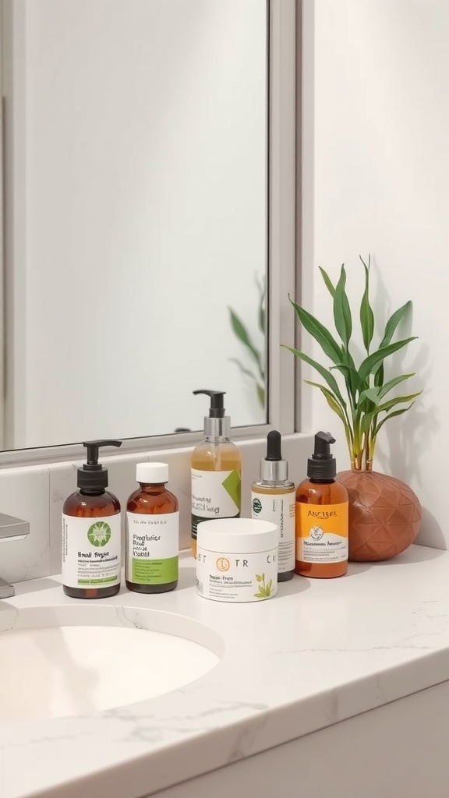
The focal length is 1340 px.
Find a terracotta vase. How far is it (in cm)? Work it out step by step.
Position in the image: (380, 514)
Edge pixels: (371, 471), (388, 559)
Size in pixels = √((388 - 371)² + (559 - 471)²) = 90 px
Real size ≈ 10.2 cm
Distance = focal length × real size / size in pixels = 1340 × 10.2 / 90 = 151.9 cm
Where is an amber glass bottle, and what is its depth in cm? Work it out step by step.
Position in the image: (91, 531)
Edge pixels: (90, 597), (94, 440)
Size in pixels = √((94 - 90)² + (597 - 440)²) = 157 px
Real size ≈ 16.0 cm
Distance = focal length × real size / size in pixels = 1340 × 16.0 / 157 = 136.6 cm
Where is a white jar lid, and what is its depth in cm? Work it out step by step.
Position in the image: (237, 535)
Edge pixels: (196, 534), (278, 536)
Size in pixels = √((278 - 196)² + (536 - 534)²) = 82 px
Real size ≈ 8.3 cm
Distance = focal length × real size / size in pixels = 1340 × 8.3 / 82 = 135.6 cm
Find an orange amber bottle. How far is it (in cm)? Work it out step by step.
Position in the image: (322, 517)
Edge pixels: (320, 577), (322, 432)
Size in pixels = √((322 - 320)² + (577 - 432)²) = 145 px
Real size ≈ 15.8 cm
Distance = focal length × real size / size in pixels = 1340 × 15.8 / 145 = 146.0 cm
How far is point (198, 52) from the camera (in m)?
1.668
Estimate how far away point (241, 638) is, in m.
1.264
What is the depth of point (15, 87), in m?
1.459
